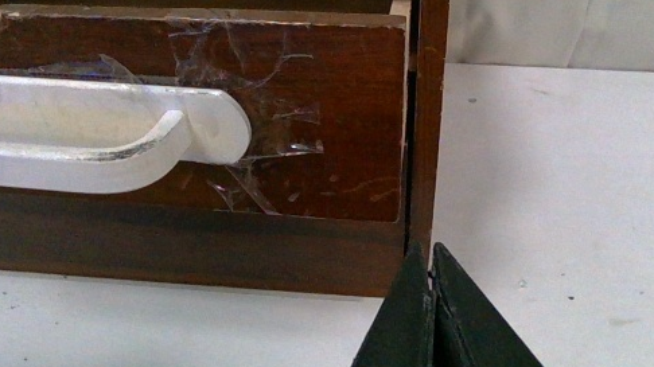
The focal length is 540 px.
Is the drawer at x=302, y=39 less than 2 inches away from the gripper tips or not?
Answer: nope
